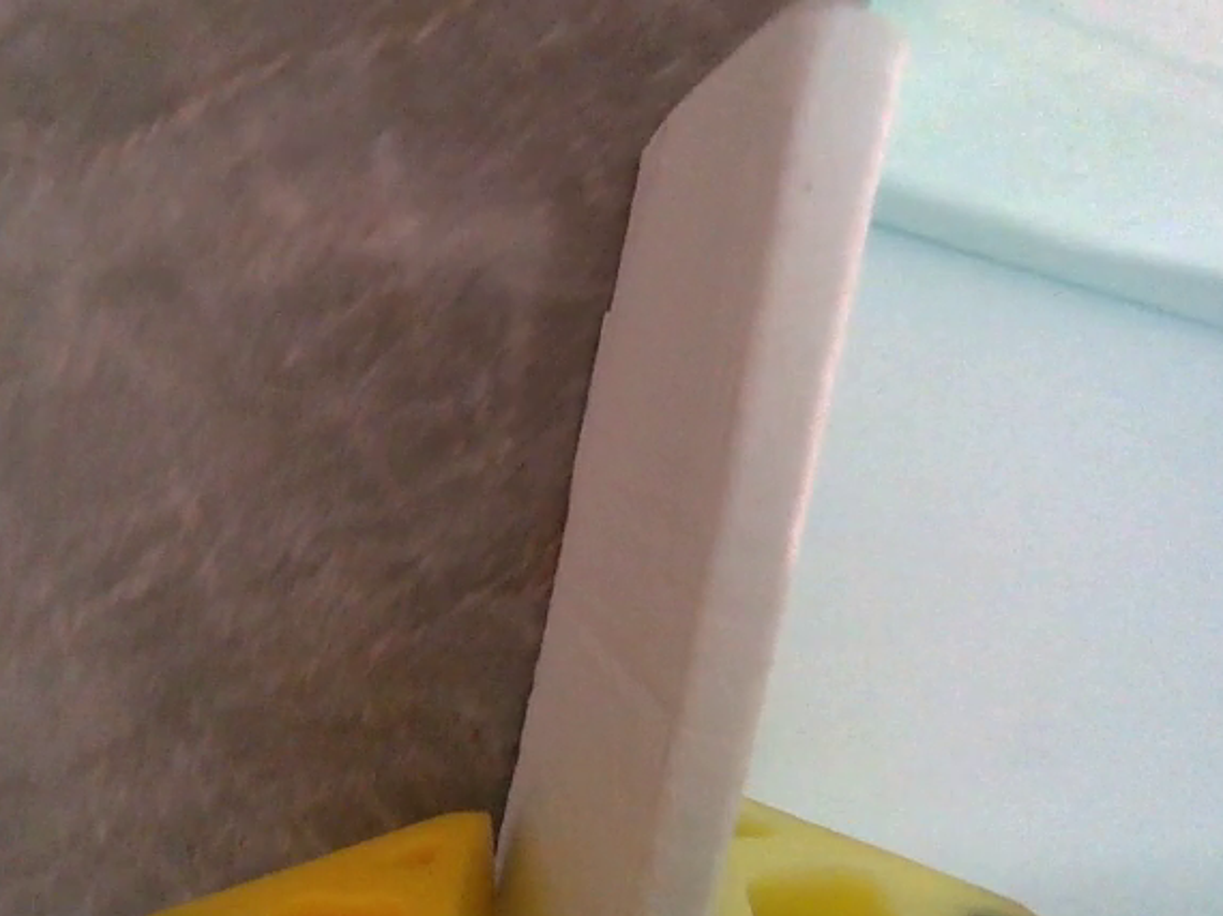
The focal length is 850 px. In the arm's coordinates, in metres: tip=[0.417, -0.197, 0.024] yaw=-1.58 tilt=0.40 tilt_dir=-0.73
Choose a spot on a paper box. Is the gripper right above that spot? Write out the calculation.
Paper box: at (713, 475)
Spot straight below the gripper: (555, 795)
Error right in the picture ≈ 0.003 m
Error up in the picture ≈ 0.042 m
Picture right, in the arm's axes = (cos(yaw), sin(yaw)) = (cos(-1.58), sin(-1.58)) = (-0.009, -1.000)
Picture up, in the arm's axes = (-sin(yaw), cos(yaw)) = (1.000, -0.009)
Move = error right × picture right + error up × picture up = 0.003 × (-0.009, -1.000) + 0.042 × (1.000, -0.009) = (0.042, -0.003) m
Target = tip + move = (0.417, -0.197) + (0.042, -0.003) = (0.459, -0.200) m
Distance to move = √(0.042² + (-0.003)²) = 0.042 m
Lined up (within 0.02 m)? 0.042 ≥ 0.02, so no
